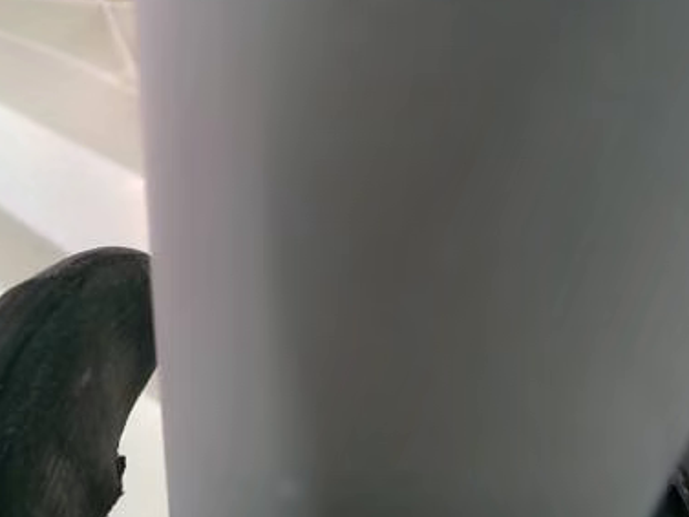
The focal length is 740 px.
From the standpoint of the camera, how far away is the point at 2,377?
2.52 inches

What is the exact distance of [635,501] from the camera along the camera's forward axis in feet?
0.235

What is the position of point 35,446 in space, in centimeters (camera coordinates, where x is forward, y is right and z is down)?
(6.2, -2.6, 1.6)

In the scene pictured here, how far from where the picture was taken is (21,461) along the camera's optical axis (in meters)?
0.061

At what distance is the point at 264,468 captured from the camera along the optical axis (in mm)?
64

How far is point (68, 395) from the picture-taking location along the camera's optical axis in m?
0.067

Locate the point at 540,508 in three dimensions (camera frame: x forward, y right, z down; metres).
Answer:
(0.063, 0.016, 0.020)

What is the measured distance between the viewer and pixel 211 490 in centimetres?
7.1

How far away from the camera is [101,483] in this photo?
7.0cm

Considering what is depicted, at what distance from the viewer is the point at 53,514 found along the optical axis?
6.4 centimetres

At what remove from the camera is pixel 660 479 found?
0.073m
